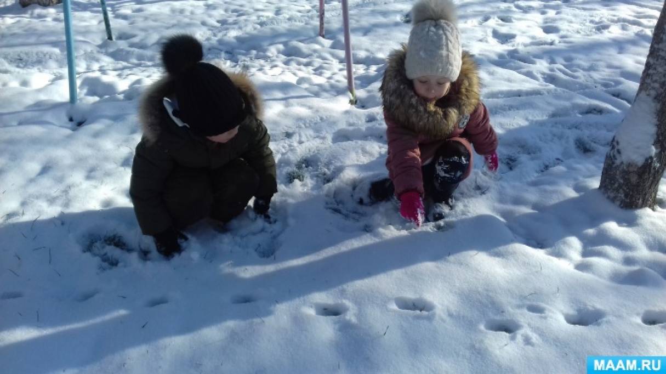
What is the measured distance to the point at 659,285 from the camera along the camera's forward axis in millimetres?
2160

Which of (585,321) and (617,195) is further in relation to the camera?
(617,195)

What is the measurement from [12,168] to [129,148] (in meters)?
0.72

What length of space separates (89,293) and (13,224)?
0.75 metres

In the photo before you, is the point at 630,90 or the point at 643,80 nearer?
the point at 643,80

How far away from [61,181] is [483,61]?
4011mm

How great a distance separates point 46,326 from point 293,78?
320 cm

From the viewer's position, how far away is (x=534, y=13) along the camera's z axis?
6387mm

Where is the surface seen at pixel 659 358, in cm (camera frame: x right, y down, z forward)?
(123, 65, 179)

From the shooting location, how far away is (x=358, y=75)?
4758 mm

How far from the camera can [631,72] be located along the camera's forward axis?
4629 millimetres

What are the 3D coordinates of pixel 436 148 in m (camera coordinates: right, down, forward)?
(0.57, -0.21, 2.65)

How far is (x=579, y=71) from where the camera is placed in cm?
467

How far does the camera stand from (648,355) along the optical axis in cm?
181

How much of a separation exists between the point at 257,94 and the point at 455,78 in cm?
99

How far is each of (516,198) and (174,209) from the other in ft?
6.49

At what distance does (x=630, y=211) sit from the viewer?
2.66 m

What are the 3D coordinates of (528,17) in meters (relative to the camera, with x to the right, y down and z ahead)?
(2.57, -2.22, 6.23)

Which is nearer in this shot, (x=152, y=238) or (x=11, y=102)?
(x=152, y=238)

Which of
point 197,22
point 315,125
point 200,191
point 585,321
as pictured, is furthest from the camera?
point 197,22

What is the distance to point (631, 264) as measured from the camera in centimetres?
233

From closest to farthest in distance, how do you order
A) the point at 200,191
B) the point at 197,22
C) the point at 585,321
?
the point at 585,321, the point at 200,191, the point at 197,22

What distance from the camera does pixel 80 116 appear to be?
3.83 metres
